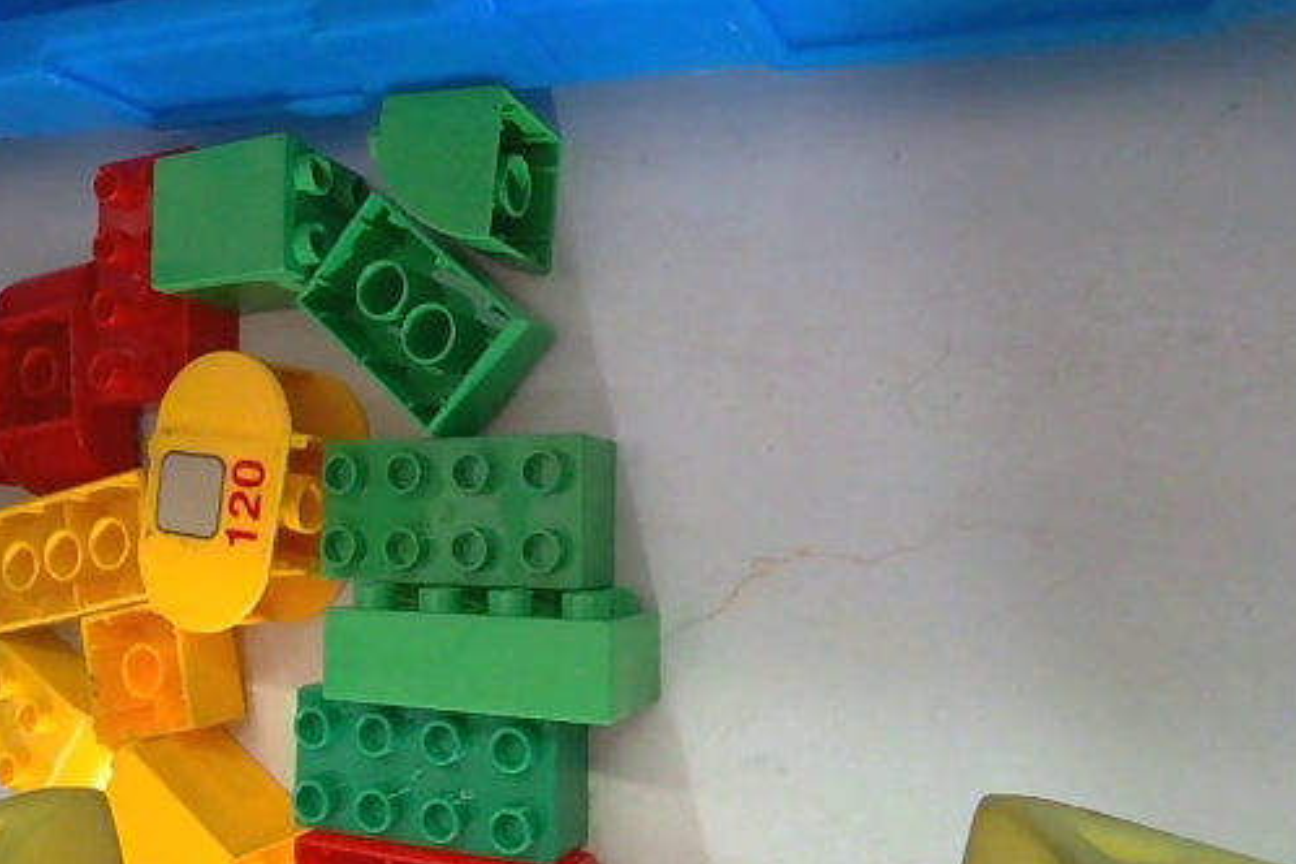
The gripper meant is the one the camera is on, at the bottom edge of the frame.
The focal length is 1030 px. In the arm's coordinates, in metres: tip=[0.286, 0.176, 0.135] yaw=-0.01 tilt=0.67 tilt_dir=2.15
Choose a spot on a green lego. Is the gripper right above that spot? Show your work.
Green lego: pixel (456, 782)
Going straight down, the gripper lands at: (783, 689)
Gap right in the image ≈ -0.065 m
Gap up in the image ≈ -0.021 m
Image right, in the arm's axes = (cos(yaw), sin(yaw)) = (cos(-0.01), sin(-0.01)) = (1.000, -0.010)
Image up, in the arm's axes = (-sin(yaw), cos(yaw)) = (0.010, 1.000)
Move = gap right × image right + gap up × image up = -0.065 × (1.000, -0.010) + (-0.021) × (0.010, 1.000) = (-0.065, -0.020) m
Target = tip + move = (0.286, 0.176) + (-0.065, -0.020) = (0.221, 0.156) m
Distance to move = √((-0.065)² + (-0.020)²) = 0.068 m
Lined up (within 0.02 m)? 0.068 ≥ 0.02, so no
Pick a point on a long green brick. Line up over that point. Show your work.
Long green brick: pixel (500, 651)
Going straight down, the gripper lands at: (783, 689)
Gap right in the image ≈ -0.048 m
Gap up in the image ≈ 0.008 m
Image right, in the arm's axes = (cos(yaw), sin(yaw)) = (cos(-0.01), sin(-0.01)) = (1.000, -0.010)
Image up, in the arm's axes = (-sin(yaw), cos(yaw)) = (0.010, 1.000)
Move = gap right × image right + gap up × image up = -0.048 × (1.000, -0.010) + 0.008 × (0.010, 1.000) = (-0.048, 0.008) m
Target = tip + move = (0.286, 0.176) + (-0.048, 0.008) = (0.238, 0.184) m
Distance to move = √((-0.048)² + 0.008²) = 0.049 m
Lined up before the move (within 0.02 m)? 0.049 ≥ 0.02, so no
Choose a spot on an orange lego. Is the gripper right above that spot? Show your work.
Orange lego: pixel (165, 677)
Going straight down, the gripper lands at: (783, 689)
Gap right in the image ≈ -0.143 m
Gap up in the image ≈ -0.004 m
Image right, in the arm's axes = (cos(yaw), sin(yaw)) = (cos(-0.01), sin(-0.01)) = (1.000, -0.010)
Image up, in the arm's axes = (-sin(yaw), cos(yaw)) = (0.010, 1.000)
Move = gap right × image right + gap up × image up = -0.143 × (1.000, -0.010) + (-0.004) × (0.010, 1.000) = (-0.143, -0.003) m
Target = tip + move = (0.286, 0.176) + (-0.143, -0.003) = (0.143, 0.173) m
Distance to move = √((-0.143)² + (-0.003)²) = 0.143 m
Lined up (within 0.02 m)? 0.143 ≥ 0.02, so no
